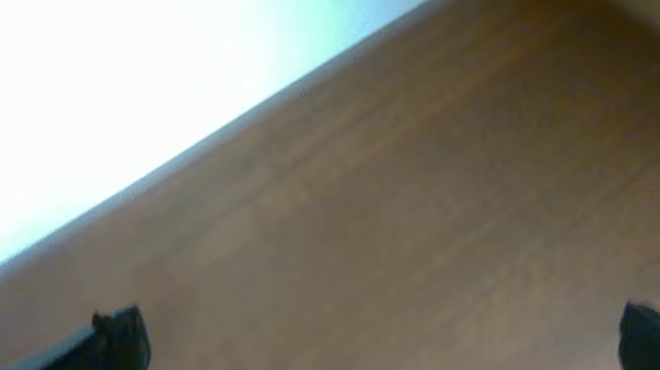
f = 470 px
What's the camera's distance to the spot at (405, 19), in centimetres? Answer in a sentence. In camera coordinates, the spot at (405, 19) has a depth of 57.4 centimetres.
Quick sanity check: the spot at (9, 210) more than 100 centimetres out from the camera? no
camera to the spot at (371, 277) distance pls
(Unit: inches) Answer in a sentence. Measured from the camera, the spot at (371, 277) is 17.3 inches away.
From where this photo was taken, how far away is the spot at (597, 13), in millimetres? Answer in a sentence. The spot at (597, 13) has a depth from the camera of 515 millimetres.
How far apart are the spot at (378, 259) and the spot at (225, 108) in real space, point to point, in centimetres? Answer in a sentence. In the real scene, the spot at (378, 259) and the spot at (225, 108) are separated by 24.8 centimetres, point to point.
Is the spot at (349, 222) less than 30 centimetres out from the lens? no
